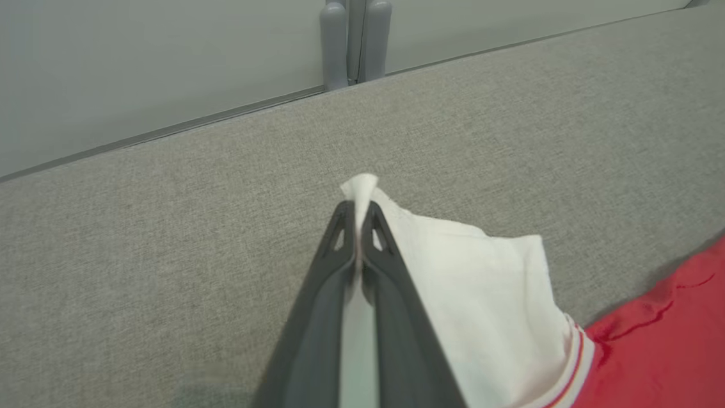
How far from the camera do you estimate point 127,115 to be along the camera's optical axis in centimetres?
44.9

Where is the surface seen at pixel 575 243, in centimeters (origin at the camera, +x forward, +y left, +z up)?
(17.8, -11.9, -2.2)

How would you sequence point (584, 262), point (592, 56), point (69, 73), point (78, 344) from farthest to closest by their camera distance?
point (69, 73) > point (592, 56) > point (584, 262) > point (78, 344)

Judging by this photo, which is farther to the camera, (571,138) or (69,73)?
(69,73)

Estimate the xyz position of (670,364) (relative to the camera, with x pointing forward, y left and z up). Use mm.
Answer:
(150, -148, -77)

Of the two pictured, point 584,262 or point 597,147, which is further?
point 597,147

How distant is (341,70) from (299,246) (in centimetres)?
44.1

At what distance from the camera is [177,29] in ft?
1.227

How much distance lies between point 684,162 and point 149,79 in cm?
58.0

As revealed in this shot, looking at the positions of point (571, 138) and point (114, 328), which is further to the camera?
point (571, 138)

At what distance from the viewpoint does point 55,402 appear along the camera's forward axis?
0.129m

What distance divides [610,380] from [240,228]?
0.624ft

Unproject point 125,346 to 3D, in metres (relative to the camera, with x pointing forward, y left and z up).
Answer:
(0.140, 0.112, -0.067)

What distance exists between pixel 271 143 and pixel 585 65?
0.259 m

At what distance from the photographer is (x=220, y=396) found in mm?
136

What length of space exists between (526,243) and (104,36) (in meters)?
0.489

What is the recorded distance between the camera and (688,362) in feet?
0.497

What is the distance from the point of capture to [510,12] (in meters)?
0.554

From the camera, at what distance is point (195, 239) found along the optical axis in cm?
16.4

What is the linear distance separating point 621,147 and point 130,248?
0.309 metres

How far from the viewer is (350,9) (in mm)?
446

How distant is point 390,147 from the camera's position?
0.199 m

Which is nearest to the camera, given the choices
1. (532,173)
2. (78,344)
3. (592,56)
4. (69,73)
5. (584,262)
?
(78,344)
